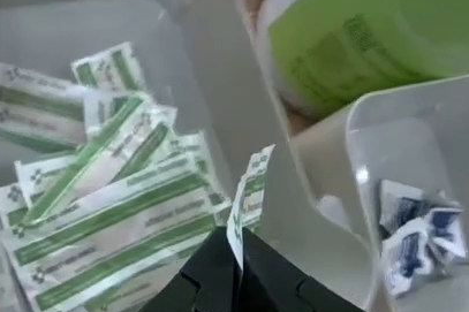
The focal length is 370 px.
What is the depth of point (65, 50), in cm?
18.9
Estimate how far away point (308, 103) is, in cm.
23.7
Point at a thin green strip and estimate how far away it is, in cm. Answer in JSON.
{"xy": [201, 225], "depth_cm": 18.2}
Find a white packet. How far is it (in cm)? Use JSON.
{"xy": [108, 71], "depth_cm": 18.7}
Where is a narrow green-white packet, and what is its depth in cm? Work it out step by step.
Location: (35, 118)
Edges: (29, 146), (48, 76)
Size in pixels = √((48 - 29)² + (146 - 76)²) = 73 px
Actual size ≈ 3.5 cm
Depth = focal length × actual size / size in pixels = 370 × 3.5 / 73 = 17.7 cm
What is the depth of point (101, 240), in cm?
16.0
